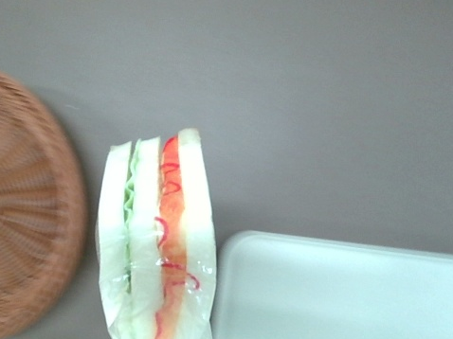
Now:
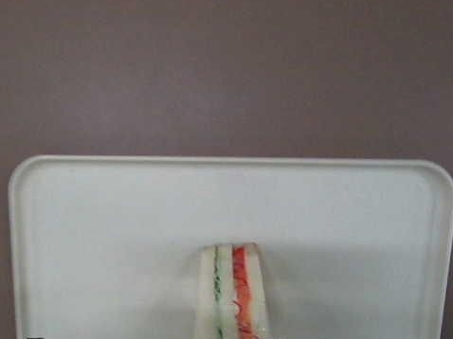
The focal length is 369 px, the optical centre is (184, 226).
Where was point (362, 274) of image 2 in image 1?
out of view
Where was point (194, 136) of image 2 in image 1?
[378, 229]
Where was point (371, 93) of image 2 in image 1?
out of view
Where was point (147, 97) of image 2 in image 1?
[345, 194]
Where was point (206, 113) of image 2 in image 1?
[390, 212]
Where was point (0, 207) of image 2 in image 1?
hidden
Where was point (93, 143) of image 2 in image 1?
[295, 224]
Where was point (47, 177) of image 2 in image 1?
[254, 247]
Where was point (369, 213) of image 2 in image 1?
out of view
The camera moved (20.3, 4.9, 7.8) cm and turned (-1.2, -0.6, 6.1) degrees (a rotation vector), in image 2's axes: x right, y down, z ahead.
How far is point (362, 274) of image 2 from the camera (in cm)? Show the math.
Match in image 1: out of view, so can't triangulate
Depth by eye ≈ 31.8 cm
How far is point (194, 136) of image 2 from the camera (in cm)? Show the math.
Match in image 1: (378, 229)
Lens distortion: small
Corrected for the turn = (378, 229) rotated by (1.2, 0.6, -6.1) degrees = (382, 200)
Shift in x = 382 − 194 = 188 px
Pixels from centre = 382 − 184 = 198 px
Depth = (focal length × move right − pixels from centre × move ahead) ÷ shift = (369 × 20.3 − 198 × 7.8) ÷ 188 = (7490.7 − 1544.4) ÷ 188 = 5946.3 ÷ 188 = 31.6 cm
